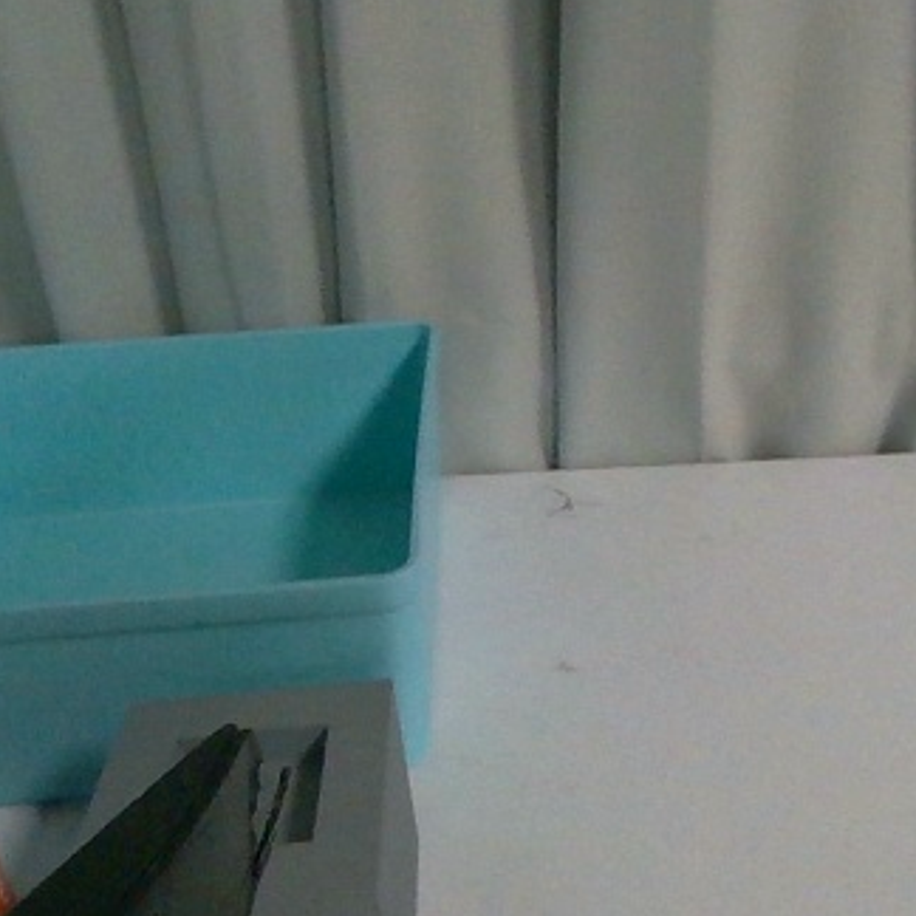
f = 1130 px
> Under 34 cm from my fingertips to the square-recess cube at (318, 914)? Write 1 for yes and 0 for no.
1
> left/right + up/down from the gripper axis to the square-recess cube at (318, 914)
left 8.0 cm; down 18.8 cm
